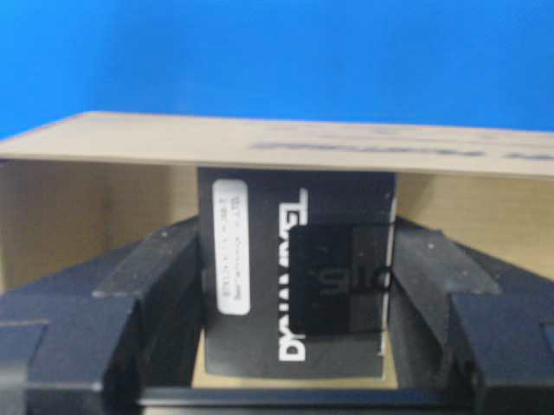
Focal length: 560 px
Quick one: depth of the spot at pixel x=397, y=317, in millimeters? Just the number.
135
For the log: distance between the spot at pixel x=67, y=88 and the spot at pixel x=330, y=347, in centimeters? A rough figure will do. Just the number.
12
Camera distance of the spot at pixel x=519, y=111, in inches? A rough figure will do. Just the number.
7
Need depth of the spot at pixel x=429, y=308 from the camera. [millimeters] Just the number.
111
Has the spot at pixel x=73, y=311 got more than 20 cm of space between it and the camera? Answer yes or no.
no
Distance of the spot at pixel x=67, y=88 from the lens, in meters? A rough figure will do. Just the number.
0.18
